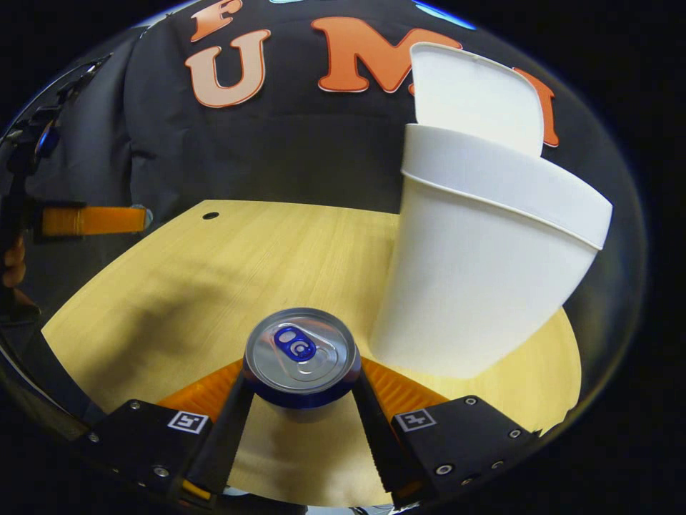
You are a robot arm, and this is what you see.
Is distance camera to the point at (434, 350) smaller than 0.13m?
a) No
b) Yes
a)
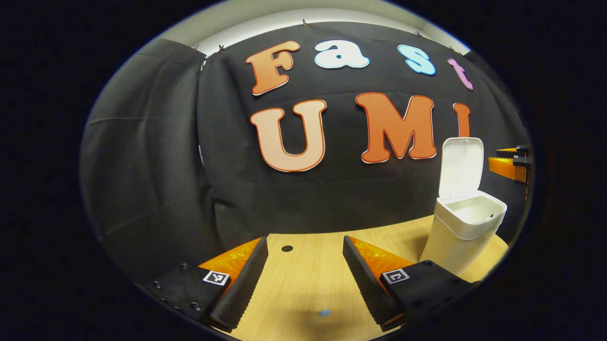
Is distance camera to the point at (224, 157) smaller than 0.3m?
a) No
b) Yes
a)
